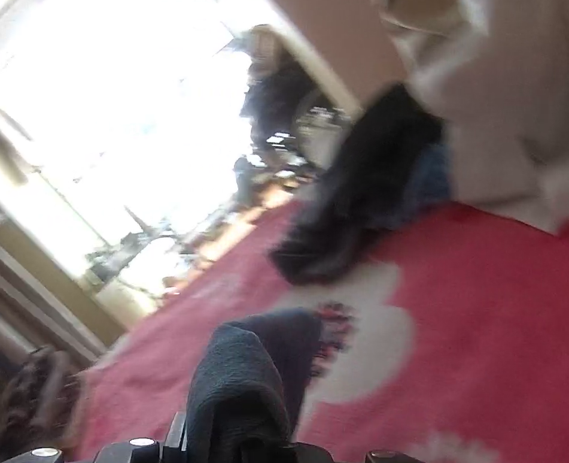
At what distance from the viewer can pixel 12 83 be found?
2763 mm

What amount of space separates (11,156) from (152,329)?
210.6 cm

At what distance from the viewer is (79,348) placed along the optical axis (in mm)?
1665

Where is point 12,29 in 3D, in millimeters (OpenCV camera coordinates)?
(-1746, -1495, 2452)

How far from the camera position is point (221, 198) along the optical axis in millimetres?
2717

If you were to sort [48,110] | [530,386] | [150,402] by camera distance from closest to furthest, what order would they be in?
[530,386]
[150,402]
[48,110]

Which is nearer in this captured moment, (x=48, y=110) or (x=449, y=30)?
(x=449, y=30)

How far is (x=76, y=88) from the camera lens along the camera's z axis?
2933mm

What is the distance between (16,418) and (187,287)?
405mm

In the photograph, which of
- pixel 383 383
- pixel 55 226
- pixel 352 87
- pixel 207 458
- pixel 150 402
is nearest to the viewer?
pixel 207 458

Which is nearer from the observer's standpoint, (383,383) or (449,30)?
(383,383)

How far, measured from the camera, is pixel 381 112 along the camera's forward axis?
1.742 feet

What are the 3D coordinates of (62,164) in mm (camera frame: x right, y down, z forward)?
(-1424, -490, 2680)

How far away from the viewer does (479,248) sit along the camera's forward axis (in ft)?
1.196

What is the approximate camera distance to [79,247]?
2.292 meters

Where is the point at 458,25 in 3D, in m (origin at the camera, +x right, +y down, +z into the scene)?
(0.196, -0.233, 0.433)

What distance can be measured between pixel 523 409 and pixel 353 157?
373 millimetres

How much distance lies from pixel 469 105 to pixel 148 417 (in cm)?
51.4

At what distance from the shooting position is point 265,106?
2.175 metres

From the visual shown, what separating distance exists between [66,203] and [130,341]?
80.34 inches

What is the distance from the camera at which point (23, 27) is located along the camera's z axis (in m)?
2.490

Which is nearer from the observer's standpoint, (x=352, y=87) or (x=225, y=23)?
(x=352, y=87)

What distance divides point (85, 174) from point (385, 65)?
2.169 meters
